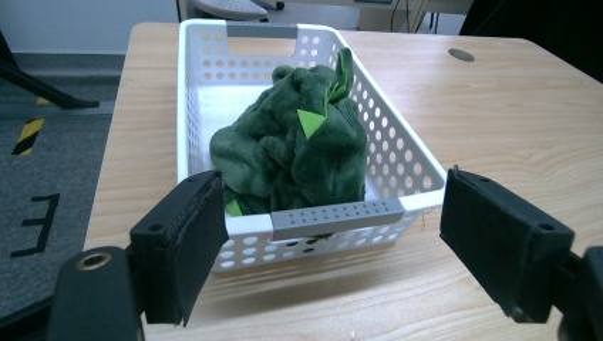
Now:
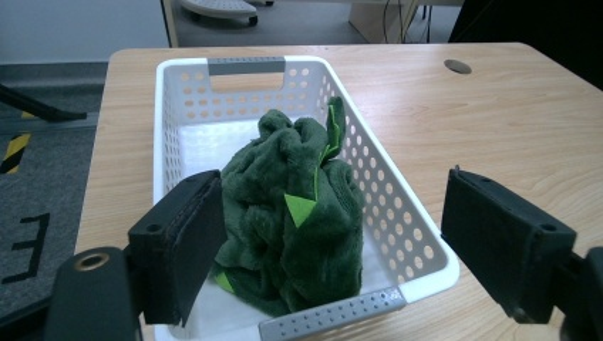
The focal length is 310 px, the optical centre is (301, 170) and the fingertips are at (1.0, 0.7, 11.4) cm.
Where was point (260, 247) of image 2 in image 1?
[271, 174]
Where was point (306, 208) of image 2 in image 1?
[317, 122]
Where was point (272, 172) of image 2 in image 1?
[285, 100]
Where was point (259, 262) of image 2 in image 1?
[270, 186]
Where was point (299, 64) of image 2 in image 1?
[311, 32]
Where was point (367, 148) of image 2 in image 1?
[372, 100]
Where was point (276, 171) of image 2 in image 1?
[289, 99]
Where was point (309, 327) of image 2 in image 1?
[316, 220]
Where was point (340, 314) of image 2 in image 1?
[345, 213]
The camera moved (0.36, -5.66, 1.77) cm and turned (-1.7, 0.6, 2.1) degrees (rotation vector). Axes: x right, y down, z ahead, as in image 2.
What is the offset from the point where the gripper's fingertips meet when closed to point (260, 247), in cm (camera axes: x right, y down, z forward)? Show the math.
In image 1: (271, 174)
Lens distortion: small
Without the rotation = (271, 174) rotated by (1.7, -0.6, -2.1) degrees = (268, 166)
Parallax in y = 166 - 247 = -81 px
Pixels from centre = 166 - 170 = -4 px
Depth = (focal length * move down - pixels from centre * move ahead) / parallax = (310 * (-5.66) - (-4) * 1.77) / (-81) = (-1754.6 - (-7.08)) / (-81) = -1747.52 / (-81) = 21.6 cm
Right of the camera = (x - centre x) * depth / focal length = (260 - 301) * 21.6 / 310 = -2.9 cm
Down from the camera = (y - centre y) * depth / focal length = (247 - 170) * 21.6 / 310 = 5.4 cm
From the fingertips = (right, down, depth) - fingertips = (-2.9, 5.4, 21.6) - (1.0, 0.7, 11.4) = (-3.9, 4.7, 10.2) cm
Would closing now pinch that exact spot? no
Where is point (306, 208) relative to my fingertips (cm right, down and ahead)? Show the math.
In image 1: (317, 122)
Lens distortion: small
Without the rotation = (317, 122) rotated by (1.7, -0.6, -2.1) degrees = (312, 112)
Parallax in y = 112 - 208 = -96 px
Pixels from centre = 112 - 170 = -58 px
Depth = (focal length * move down - pixels from centre * move ahead) / parallax = (310 * (-5.66) - (-58) * 1.77) / (-96) = (-1754.6 - (-102.66)) / (-96) = -1651.94 / (-96) = 17.2 cm
Right of the camera = (x - centre x) * depth / focal length = (306 - 301) * 17.2 / 310 = 0.3 cm
Down from the camera = (y - centre y) * depth / focal length = (208 - 170) * 17.2 / 310 = 2.1 cm
From the fingertips = (right, down, depth) - fingertips = (0.3, 2.1, 17.2) - (1.0, 0.7, 11.4) = (-0.7, 1.4, 5.8) cm
Would closing now pinch that exact spot? no
